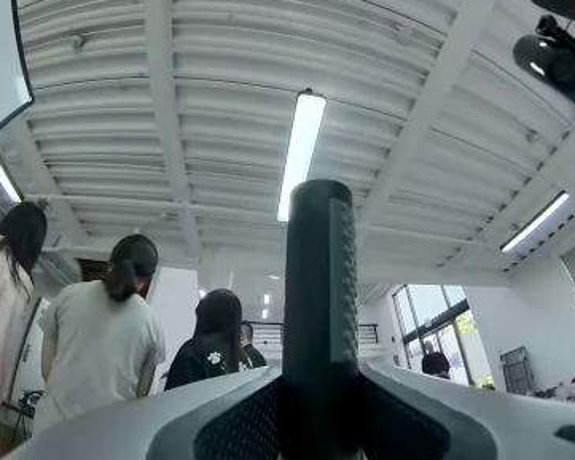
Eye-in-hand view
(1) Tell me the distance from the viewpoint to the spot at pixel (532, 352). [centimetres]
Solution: 266.6
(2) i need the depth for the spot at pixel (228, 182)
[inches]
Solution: 93.3
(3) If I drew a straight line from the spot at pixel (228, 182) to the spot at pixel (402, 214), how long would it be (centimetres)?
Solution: 194.2
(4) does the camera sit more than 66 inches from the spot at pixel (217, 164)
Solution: Yes.
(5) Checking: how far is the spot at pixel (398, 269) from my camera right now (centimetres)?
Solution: 339.3
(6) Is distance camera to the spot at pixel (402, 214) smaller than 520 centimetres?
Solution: Yes.
